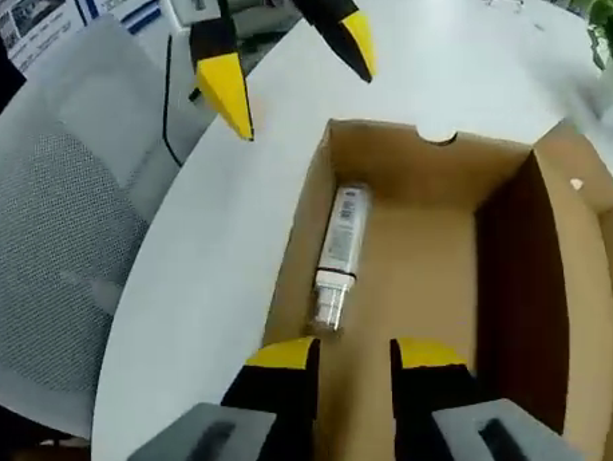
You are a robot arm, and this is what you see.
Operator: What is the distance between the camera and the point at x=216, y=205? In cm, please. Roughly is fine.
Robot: 28cm.
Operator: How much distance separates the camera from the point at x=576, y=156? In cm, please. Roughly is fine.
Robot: 14cm.
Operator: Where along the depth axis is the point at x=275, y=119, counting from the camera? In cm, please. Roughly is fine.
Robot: 33cm.
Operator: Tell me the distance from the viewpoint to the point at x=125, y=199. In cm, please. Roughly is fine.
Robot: 30cm.
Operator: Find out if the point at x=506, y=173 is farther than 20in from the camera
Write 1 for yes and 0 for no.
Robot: 0
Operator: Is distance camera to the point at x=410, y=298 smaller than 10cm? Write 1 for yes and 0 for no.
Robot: 0
